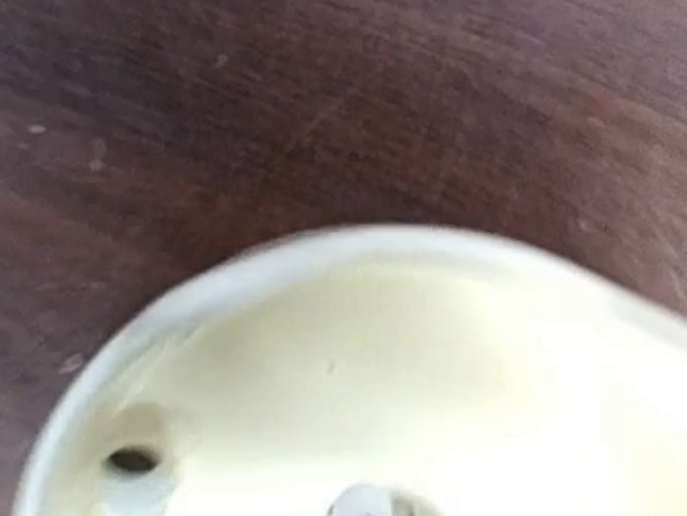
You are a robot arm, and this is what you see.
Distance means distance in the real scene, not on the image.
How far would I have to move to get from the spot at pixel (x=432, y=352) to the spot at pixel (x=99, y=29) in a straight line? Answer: 0.093 m
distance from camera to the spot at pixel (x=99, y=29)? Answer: 0.131 m
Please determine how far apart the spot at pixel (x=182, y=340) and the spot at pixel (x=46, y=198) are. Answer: 0.042 m
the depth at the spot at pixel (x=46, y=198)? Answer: 0.133 m
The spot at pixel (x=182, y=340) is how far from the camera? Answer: 0.125 m
